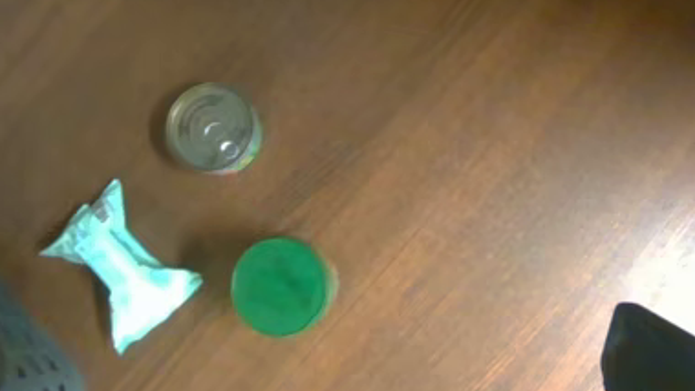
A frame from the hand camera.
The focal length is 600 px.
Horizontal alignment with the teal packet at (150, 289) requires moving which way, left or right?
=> Left.
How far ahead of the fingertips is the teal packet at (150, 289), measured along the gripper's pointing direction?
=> 29.3 centimeters.
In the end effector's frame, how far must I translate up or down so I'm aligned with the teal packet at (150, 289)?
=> Down by 24.4 centimeters.
